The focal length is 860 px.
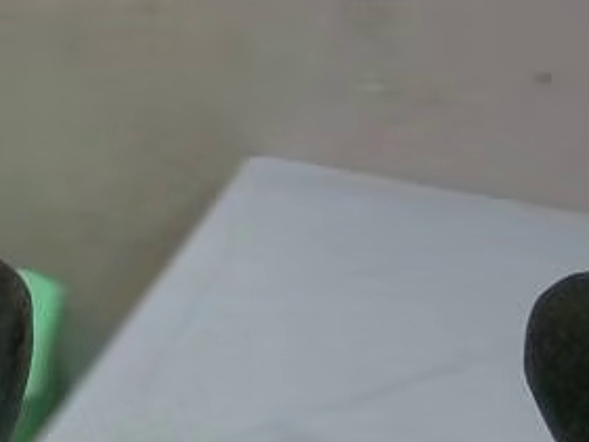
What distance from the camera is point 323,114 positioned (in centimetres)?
85.1

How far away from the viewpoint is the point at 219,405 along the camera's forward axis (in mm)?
370

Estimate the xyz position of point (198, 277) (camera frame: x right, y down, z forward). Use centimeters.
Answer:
(-5.8, 3.4, 50.9)

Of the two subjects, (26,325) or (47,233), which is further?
(47,233)

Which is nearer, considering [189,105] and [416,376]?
[416,376]

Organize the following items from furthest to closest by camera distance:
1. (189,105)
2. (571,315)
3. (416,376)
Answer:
(189,105) > (416,376) > (571,315)

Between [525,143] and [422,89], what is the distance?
11.6 centimetres

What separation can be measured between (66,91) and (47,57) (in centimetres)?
3.8

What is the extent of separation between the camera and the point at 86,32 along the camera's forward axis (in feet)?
2.718

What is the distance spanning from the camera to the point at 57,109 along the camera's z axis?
847mm

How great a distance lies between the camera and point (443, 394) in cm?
41.4

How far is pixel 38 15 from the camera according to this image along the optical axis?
0.825 m

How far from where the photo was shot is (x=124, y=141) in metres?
0.854

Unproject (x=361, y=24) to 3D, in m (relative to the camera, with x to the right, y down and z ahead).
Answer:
(0.065, -0.191, 0.836)

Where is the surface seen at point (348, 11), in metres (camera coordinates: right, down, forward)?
(0.052, -0.203, 0.833)

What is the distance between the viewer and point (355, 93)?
2.783ft

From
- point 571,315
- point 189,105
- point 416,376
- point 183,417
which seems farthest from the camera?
point 189,105

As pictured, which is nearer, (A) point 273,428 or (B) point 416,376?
(A) point 273,428

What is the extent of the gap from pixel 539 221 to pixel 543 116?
0.110 metres

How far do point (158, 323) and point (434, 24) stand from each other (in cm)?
51.4

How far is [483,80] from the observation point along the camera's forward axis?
0.851m

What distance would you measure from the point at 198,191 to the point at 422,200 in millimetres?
224

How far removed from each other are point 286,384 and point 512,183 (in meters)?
0.533
